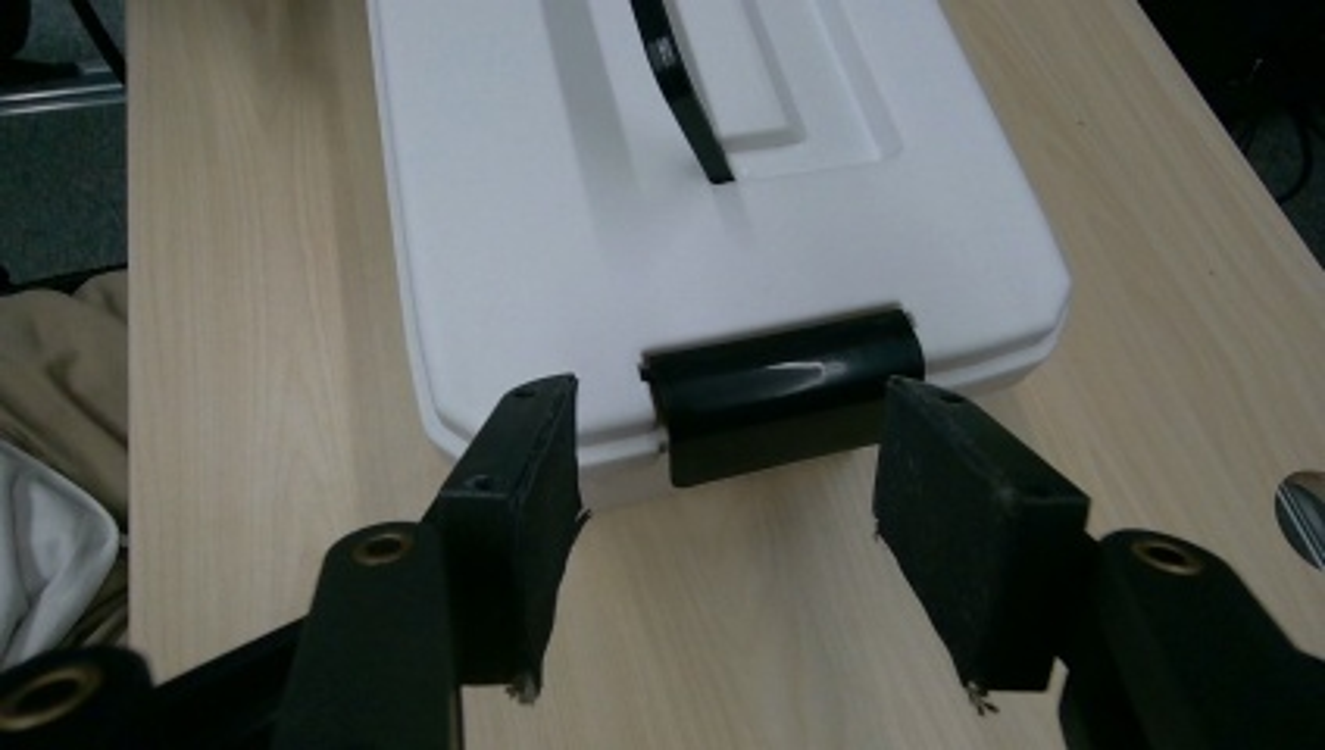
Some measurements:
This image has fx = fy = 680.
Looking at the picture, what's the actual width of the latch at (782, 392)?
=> 1.4 in.
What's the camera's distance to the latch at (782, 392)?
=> 6.5 in.
